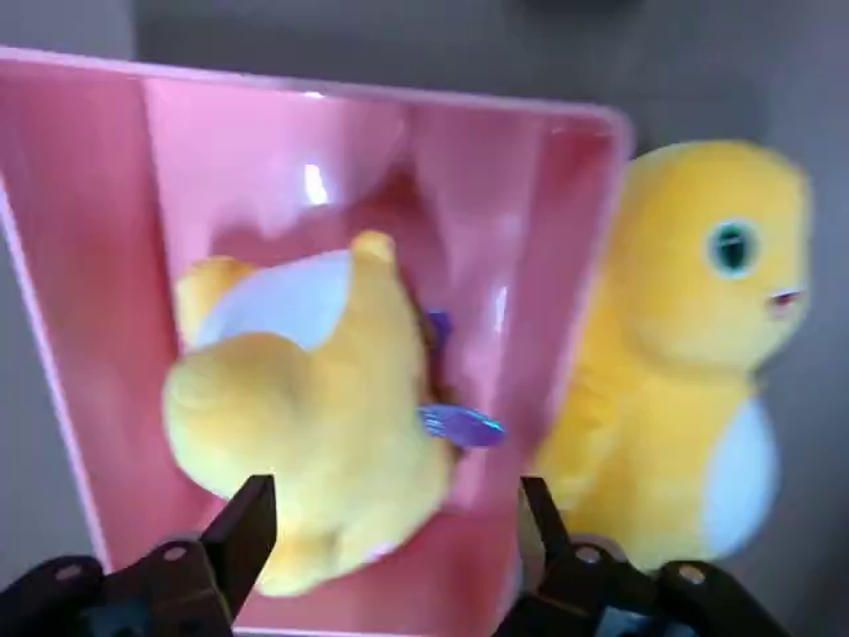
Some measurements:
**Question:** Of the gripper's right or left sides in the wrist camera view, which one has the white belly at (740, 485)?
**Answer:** right

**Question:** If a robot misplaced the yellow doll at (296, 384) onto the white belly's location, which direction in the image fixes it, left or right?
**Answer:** left

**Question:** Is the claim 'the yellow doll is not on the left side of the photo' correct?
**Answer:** no

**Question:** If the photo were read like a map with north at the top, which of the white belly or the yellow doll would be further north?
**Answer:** the yellow doll

